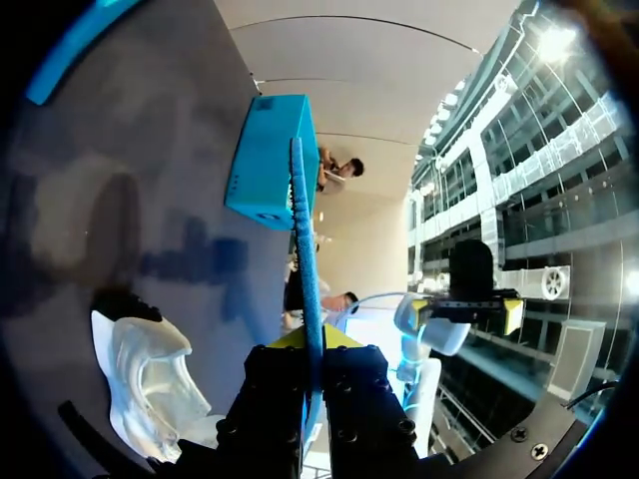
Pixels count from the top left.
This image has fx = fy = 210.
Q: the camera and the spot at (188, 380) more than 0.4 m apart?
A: no
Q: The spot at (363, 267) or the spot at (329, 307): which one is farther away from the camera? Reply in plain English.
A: The spot at (363, 267) is the more distant one.
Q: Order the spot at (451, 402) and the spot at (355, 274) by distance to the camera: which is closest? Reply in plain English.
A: The nearer one is the spot at (355, 274).
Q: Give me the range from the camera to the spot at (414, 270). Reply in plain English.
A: 6.38 m, roughly.
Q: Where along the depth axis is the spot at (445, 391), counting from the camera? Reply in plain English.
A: About 4.14 m.
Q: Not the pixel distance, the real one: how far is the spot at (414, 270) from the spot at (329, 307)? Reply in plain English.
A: Roughly 5.43 m.
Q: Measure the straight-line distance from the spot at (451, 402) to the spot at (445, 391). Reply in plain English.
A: Somewhere around 0.44 m.
